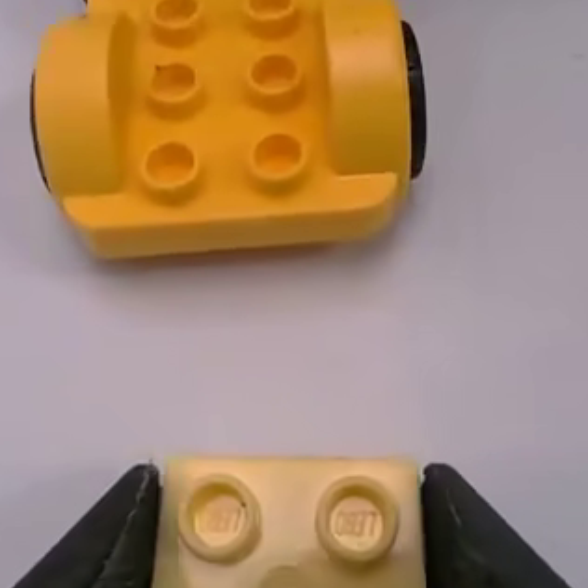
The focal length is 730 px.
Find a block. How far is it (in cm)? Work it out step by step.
Pixel: (291, 562)
Edge pixels: (155, 570), (423, 570)
Apparent span = 423 - 155 = 268 px
True span: about 3.1 cm
Depth = focal length * true span / apparent span = 730 * 3.1 / 268 = 8.4 cm
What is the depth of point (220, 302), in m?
0.12
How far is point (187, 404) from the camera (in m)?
0.11
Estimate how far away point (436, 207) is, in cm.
12.9
